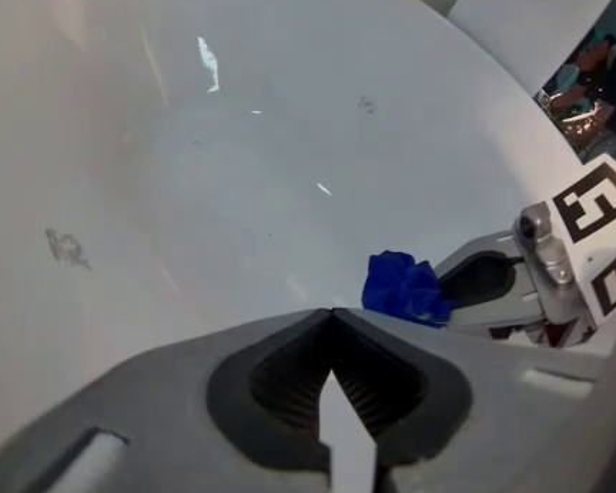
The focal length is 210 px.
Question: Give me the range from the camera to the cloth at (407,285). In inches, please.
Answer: About 6.0 in

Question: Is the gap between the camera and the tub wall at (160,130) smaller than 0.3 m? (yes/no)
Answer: No

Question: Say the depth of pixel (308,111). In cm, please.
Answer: About 43.4 cm

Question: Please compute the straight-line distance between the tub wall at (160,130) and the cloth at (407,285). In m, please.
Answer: About 0.616 m

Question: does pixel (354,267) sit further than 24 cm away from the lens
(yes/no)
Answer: Yes

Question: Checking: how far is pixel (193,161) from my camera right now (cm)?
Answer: About 45.4 cm

